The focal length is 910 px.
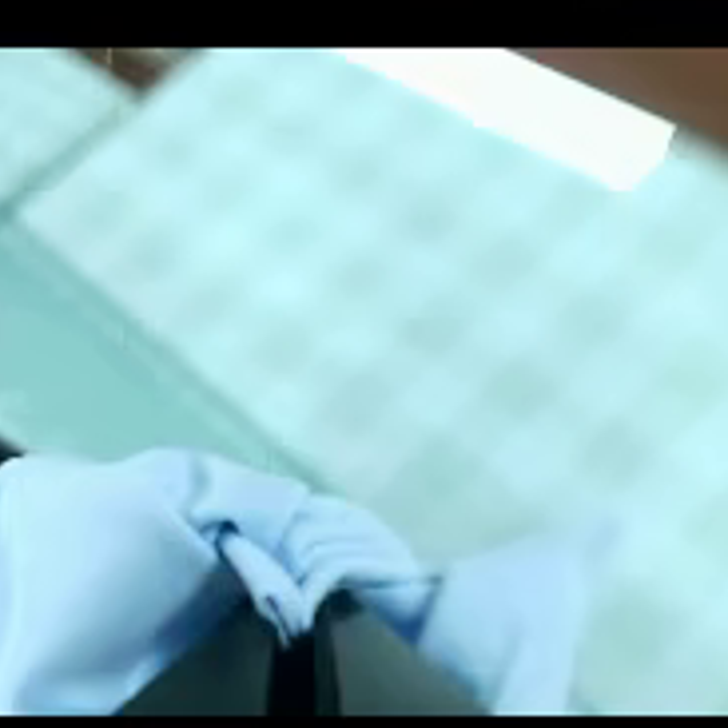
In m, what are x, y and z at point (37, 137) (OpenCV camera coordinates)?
(-0.310, -0.216, 0.863)

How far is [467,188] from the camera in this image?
0.72 meters

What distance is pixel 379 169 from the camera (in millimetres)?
752

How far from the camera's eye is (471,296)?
2.225 ft

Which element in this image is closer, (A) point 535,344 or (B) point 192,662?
(B) point 192,662

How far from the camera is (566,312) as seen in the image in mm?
653

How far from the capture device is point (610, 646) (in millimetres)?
539

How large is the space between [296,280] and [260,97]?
0.647 feet

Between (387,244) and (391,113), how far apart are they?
0.414 ft

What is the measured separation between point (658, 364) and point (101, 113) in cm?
55.2

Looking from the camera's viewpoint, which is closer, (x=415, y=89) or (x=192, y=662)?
(x=192, y=662)

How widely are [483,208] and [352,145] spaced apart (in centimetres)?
13.2

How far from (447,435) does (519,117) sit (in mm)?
271

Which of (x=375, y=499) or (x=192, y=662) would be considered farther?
(x=375, y=499)

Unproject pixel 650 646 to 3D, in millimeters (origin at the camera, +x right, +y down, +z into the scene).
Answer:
(166, 164, 534)

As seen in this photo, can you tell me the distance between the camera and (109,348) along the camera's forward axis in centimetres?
73.0

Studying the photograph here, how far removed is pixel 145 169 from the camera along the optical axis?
0.81m

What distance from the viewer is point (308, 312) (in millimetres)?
704

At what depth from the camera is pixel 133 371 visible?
71.4 centimetres

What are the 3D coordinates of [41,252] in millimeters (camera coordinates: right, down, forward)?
(-285, -99, 796)

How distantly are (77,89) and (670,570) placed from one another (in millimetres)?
684
